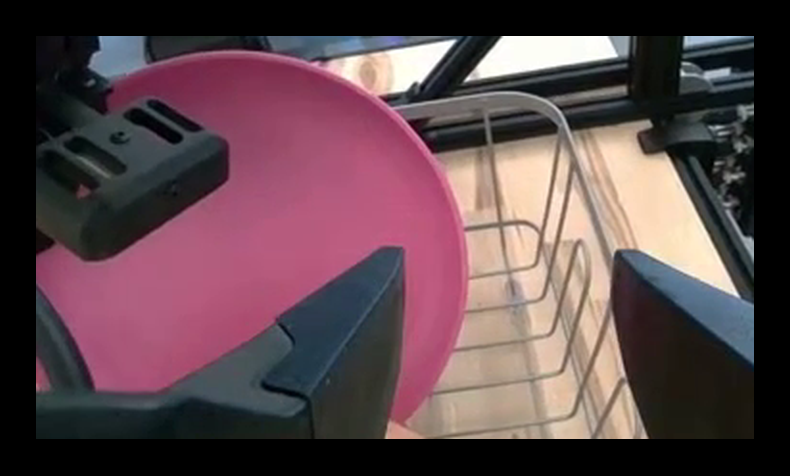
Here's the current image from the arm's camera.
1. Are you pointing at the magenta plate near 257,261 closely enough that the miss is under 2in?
No
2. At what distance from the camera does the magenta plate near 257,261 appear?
It's about 11.3in away.
